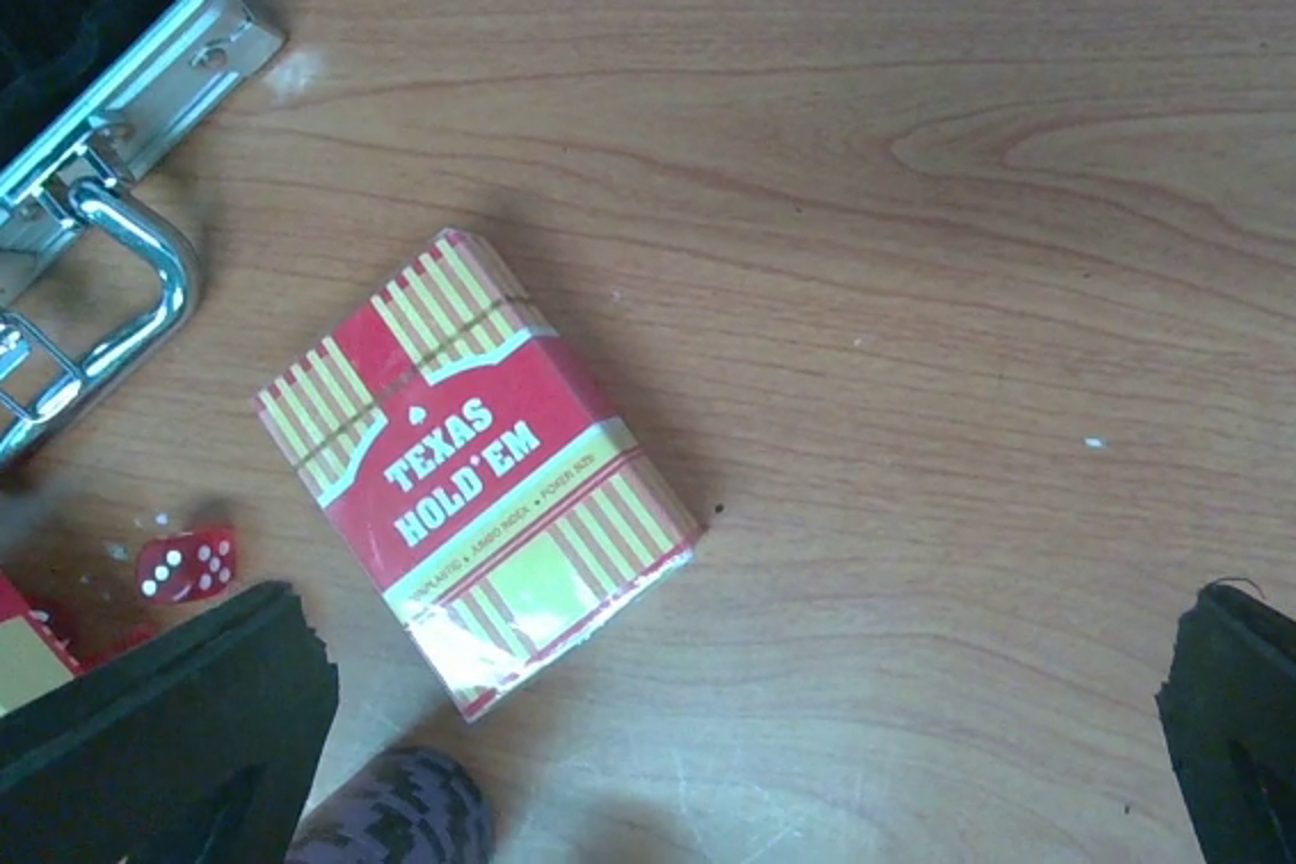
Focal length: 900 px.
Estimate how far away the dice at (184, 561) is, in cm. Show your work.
Real size ≈ 1.6 cm
Edges: (181, 534), (190, 599)
Size in the image = √((190 - 181)² + (599 - 534)²) = 66 px
Distance = focal length × real size / size in the image = 900 × 1.6 / 66 = 21.8 cm
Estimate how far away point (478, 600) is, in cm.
19.7
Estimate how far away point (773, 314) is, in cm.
21.1
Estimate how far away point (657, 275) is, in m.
0.216
